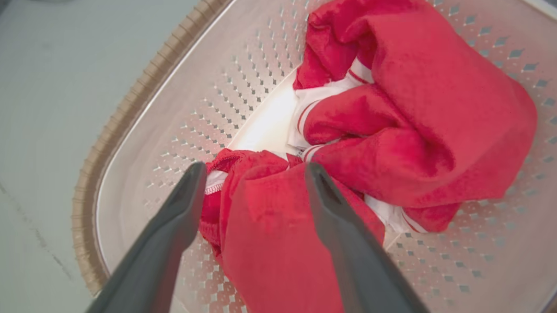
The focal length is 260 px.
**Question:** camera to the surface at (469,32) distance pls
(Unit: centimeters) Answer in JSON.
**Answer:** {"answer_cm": 18.4}

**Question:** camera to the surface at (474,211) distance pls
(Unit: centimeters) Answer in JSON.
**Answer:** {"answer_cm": 19.9}

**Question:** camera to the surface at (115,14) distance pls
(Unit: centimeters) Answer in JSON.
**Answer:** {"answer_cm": 31.6}

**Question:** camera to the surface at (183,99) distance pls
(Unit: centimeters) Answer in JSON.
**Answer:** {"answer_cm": 17.2}

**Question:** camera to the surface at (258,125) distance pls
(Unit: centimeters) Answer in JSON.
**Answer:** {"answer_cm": 28.0}

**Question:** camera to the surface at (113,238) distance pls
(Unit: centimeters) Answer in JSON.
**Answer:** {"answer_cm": 14.9}

